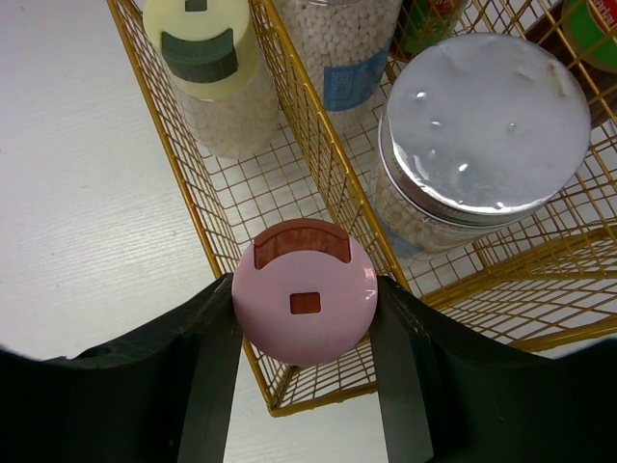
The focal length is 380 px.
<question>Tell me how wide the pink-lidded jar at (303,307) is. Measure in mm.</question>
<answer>The pink-lidded jar at (303,307): about 47 millimetres.</answer>
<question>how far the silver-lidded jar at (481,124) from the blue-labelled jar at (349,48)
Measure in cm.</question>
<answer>The distance is about 7.9 centimetres.</answer>
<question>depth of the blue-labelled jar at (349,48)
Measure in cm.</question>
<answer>Its depth is about 16.1 centimetres.</answer>
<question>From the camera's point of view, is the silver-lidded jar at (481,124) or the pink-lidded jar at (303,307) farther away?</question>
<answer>Probably the pink-lidded jar.</answer>
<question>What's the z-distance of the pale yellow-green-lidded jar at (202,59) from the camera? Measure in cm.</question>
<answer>The pale yellow-green-lidded jar at (202,59) sits about 16.0 centimetres away.</answer>
